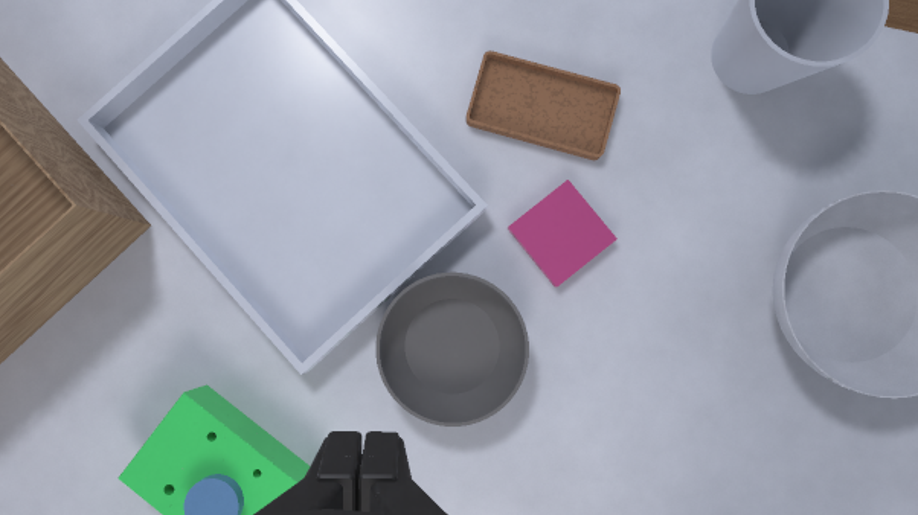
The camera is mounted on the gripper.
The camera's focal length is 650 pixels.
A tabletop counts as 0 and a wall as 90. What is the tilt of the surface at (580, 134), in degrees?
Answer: 0
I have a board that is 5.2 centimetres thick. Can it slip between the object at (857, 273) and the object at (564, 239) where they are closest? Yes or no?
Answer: Yes.
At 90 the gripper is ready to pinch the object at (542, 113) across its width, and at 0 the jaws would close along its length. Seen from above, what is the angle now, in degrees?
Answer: 16
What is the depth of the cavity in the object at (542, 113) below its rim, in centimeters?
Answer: 0.8
